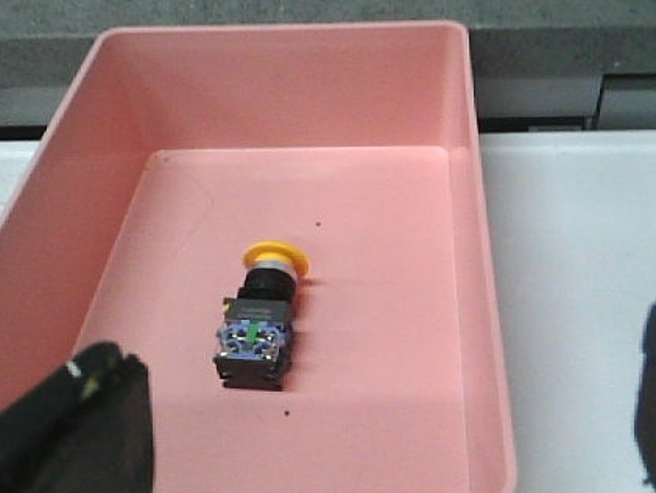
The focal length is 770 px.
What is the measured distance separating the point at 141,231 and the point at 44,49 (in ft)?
0.468

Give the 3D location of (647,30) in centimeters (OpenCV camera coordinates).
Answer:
(20.8, -14.0, 48.1)

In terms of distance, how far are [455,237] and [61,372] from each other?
384 mm

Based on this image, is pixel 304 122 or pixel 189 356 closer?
pixel 189 356

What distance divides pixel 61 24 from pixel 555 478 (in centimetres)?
42.1

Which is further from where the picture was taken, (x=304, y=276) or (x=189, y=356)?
(x=304, y=276)

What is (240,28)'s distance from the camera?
1.610 ft

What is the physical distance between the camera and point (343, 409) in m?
0.411

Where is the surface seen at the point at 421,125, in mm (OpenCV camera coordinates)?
(66, -85, 533)

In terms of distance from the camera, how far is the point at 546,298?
0.452 m

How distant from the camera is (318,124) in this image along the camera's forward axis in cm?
53.8

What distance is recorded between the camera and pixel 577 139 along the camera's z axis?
544 millimetres

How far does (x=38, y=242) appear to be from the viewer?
41.5 centimetres

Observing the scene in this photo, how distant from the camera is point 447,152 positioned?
21.29 inches

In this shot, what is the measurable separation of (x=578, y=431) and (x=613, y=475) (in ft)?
0.085

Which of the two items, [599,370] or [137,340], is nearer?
[599,370]

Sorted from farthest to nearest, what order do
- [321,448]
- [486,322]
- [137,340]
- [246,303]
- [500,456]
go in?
[137,340], [246,303], [321,448], [486,322], [500,456]

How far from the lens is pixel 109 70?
502mm

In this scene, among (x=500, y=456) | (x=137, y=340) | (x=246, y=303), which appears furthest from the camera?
(x=137, y=340)

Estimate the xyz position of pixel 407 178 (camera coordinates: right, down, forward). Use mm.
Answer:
(55, -47, 527)

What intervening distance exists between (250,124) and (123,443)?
0.446 m

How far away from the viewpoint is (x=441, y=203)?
50.8 cm

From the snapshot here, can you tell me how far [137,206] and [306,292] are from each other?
14.2cm
